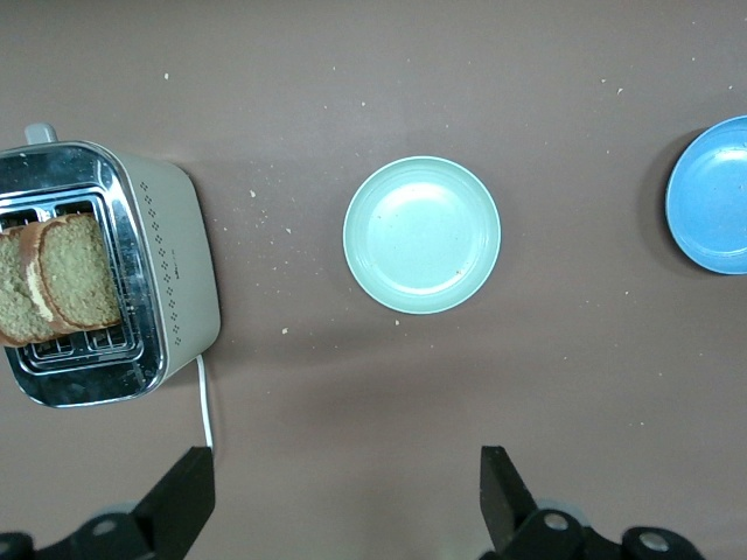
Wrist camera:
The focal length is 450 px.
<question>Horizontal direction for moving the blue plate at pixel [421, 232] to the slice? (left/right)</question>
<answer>left</answer>
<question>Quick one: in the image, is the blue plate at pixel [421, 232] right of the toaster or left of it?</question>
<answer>right</answer>
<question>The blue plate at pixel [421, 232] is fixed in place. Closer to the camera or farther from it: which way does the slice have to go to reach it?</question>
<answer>farther</answer>
